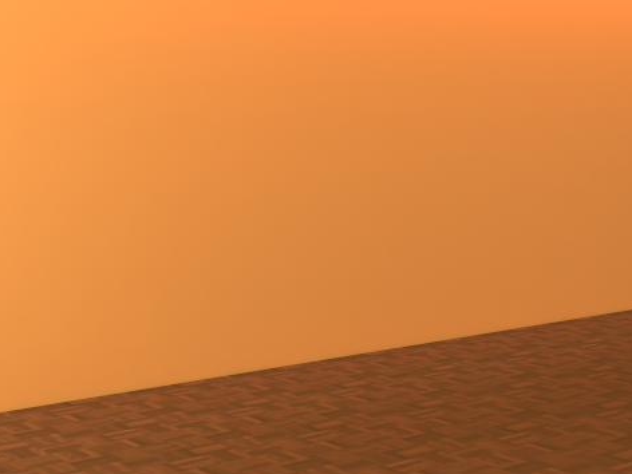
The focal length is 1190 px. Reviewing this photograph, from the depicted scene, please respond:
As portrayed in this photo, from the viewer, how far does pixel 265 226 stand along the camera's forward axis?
455 cm

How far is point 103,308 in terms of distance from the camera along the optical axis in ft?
13.7

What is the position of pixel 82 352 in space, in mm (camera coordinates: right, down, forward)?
(-801, 398, 4143)

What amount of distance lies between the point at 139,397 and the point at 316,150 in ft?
3.91

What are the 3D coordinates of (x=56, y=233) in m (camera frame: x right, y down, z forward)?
(-0.87, -0.01, 4.07)

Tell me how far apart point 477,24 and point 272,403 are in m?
2.04

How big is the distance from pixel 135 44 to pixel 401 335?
1.65 m

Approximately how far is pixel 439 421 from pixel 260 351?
1.08 m

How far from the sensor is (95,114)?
162 inches

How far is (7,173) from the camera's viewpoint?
396 centimetres

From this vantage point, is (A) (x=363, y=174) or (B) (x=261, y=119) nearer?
(B) (x=261, y=119)

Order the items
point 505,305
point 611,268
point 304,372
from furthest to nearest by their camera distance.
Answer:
1. point 611,268
2. point 505,305
3. point 304,372

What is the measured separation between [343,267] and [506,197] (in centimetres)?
94

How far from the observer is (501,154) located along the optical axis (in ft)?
17.2

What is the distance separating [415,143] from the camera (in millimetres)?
4947

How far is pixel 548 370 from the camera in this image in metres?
4.40

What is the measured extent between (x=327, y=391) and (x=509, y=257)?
1.49 metres

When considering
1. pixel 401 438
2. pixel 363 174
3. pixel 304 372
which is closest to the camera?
pixel 401 438

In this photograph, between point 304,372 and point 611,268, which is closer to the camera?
point 304,372

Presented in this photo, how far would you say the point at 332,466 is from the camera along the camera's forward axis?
10.5 feet

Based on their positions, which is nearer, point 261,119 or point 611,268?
point 261,119

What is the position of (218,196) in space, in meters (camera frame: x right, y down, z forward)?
(-0.36, -0.15, 4.42)

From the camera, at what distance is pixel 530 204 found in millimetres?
5358
